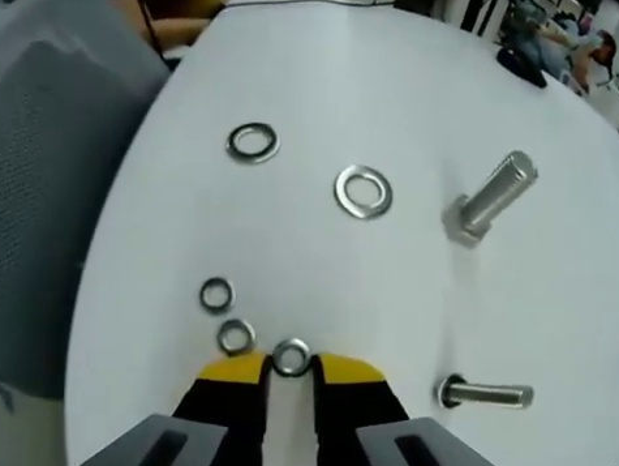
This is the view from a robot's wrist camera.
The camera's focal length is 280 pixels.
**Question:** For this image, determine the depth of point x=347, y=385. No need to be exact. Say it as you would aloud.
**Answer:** Eight centimetres.

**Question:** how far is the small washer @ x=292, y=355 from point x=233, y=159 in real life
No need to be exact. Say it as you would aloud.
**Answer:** Twelve centimetres.

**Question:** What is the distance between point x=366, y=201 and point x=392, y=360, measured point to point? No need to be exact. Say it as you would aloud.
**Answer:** Nine centimetres.

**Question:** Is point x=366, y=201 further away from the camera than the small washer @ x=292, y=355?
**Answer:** Yes.

